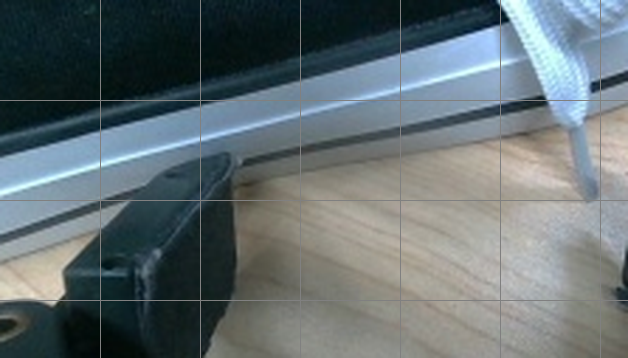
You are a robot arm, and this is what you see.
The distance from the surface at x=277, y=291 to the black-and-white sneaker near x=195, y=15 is 0.050 meters.
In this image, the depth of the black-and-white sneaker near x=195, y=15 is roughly 0.092 meters.
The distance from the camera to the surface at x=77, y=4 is 0.090 meters.
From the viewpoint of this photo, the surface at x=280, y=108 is 0.101 meters away.
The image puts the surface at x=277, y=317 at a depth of 0.110 meters.
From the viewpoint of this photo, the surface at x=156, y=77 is 0.096 meters away.
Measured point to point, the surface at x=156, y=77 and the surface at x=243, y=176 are 0.030 meters apart.
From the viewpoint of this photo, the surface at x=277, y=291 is 0.112 meters away.
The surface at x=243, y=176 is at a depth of 0.120 meters.
